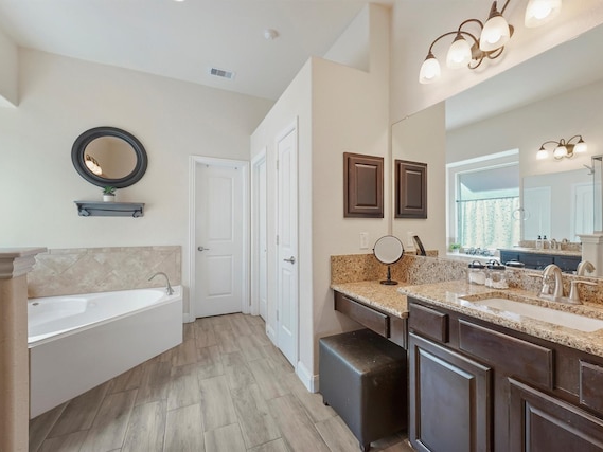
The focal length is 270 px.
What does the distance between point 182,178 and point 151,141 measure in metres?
0.55

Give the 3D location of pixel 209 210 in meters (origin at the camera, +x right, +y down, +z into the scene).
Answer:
(-1.24, -0.22, 3.78)

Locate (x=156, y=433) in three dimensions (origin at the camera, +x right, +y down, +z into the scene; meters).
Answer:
(-0.88, 1.26, 1.71)

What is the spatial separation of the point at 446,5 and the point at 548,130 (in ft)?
3.71

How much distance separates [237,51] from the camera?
2921 millimetres

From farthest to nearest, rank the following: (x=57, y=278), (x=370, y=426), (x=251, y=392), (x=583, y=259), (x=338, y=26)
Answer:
(x=57, y=278), (x=338, y=26), (x=251, y=392), (x=370, y=426), (x=583, y=259)

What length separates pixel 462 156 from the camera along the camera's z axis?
1808mm

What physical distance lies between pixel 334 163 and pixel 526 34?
4.21ft

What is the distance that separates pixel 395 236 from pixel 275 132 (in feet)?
5.32

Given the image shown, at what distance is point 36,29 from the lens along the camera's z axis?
272cm

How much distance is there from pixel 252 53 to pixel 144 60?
4.15ft

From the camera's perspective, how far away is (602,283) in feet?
3.71

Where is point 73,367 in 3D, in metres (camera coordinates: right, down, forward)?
(-1.64, 1.03, 2.07)

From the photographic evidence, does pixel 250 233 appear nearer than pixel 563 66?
No

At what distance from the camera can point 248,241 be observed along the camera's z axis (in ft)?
12.8

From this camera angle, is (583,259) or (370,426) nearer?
(583,259)

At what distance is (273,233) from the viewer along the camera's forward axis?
9.53 ft

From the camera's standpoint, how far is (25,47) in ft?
9.82

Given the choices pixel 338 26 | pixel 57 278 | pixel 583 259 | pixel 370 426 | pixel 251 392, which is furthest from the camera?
pixel 57 278

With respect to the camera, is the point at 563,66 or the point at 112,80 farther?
the point at 112,80

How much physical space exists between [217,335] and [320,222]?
6.61 feet

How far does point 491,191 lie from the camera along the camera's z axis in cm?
163

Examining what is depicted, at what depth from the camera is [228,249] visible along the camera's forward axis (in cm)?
385
